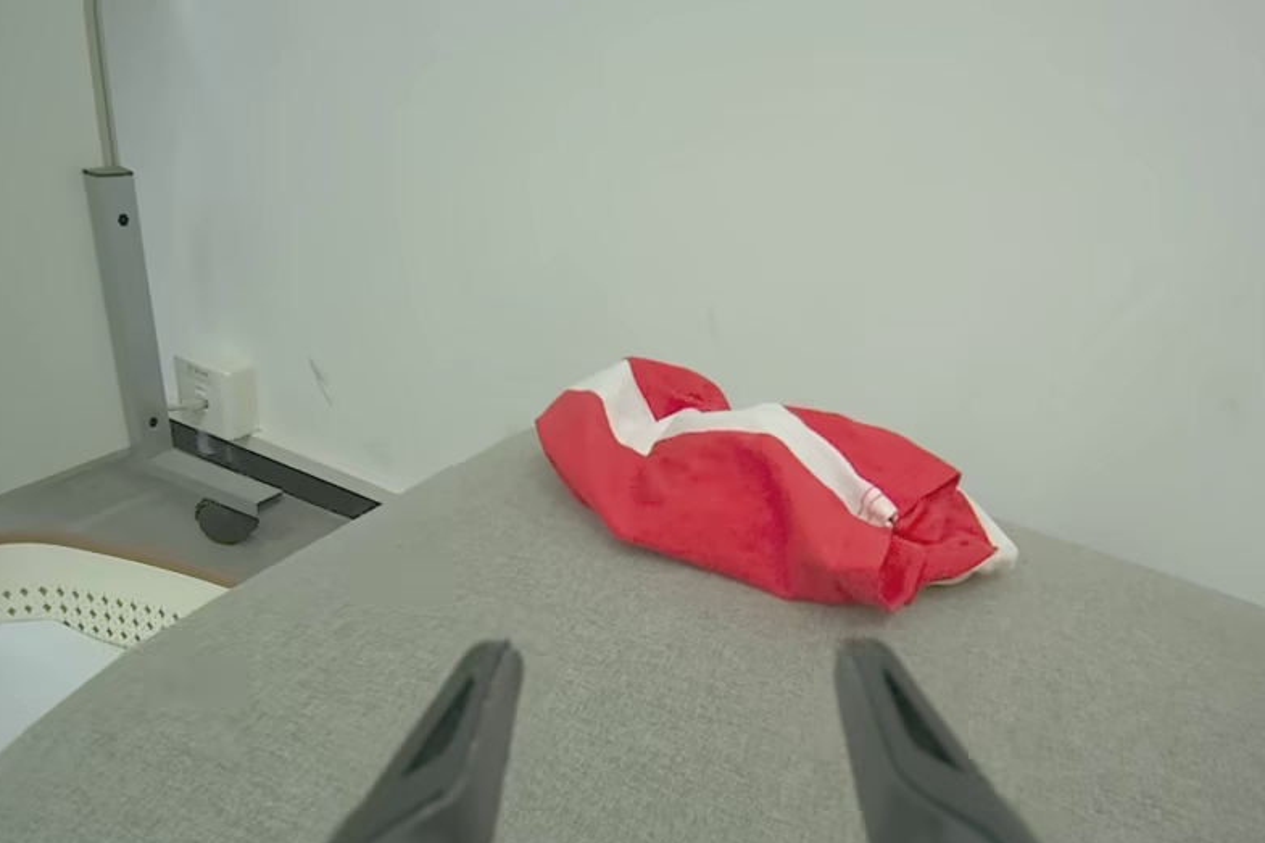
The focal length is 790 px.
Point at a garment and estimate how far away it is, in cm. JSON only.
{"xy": [758, 492], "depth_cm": 34.8}
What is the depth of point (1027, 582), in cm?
39.5
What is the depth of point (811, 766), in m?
0.266
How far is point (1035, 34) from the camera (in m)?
0.548
